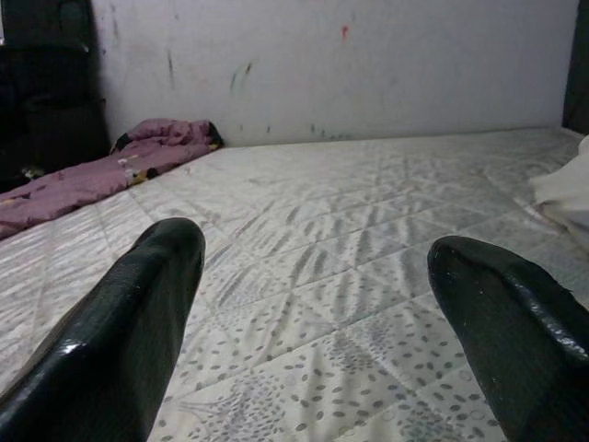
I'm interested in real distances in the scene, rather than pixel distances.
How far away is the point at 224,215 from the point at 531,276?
0.709 m

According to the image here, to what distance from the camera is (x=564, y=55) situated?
1.138 m

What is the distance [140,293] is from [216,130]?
1544mm

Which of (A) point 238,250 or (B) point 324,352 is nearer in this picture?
(B) point 324,352

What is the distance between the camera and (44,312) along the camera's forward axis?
1.580 ft

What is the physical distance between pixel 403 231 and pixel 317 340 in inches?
11.27

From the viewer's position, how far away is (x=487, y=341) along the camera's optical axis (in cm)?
7.6

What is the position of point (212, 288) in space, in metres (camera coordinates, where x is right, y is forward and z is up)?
(-0.109, 0.487, -0.088)

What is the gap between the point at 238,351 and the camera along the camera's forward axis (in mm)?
368

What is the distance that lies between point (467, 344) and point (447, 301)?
0.040 ft

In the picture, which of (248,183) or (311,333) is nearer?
(311,333)

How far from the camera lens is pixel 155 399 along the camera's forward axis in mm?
76

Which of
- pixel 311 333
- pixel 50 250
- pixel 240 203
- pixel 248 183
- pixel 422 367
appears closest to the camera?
pixel 422 367

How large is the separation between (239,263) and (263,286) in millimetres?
83

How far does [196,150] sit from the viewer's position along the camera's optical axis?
1.413m

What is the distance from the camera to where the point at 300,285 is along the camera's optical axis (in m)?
0.470

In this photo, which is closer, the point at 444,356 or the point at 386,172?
the point at 444,356

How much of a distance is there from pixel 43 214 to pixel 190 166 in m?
0.500

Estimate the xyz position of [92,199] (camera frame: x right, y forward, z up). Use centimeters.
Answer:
(-53.7, 98.5, 5.7)

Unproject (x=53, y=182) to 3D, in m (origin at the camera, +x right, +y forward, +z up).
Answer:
(-0.777, 1.196, 0.123)

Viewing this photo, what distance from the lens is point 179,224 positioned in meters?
0.095

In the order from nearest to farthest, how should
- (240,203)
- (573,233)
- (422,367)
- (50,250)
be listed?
(422,367), (573,233), (50,250), (240,203)

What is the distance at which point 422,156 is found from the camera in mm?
1062
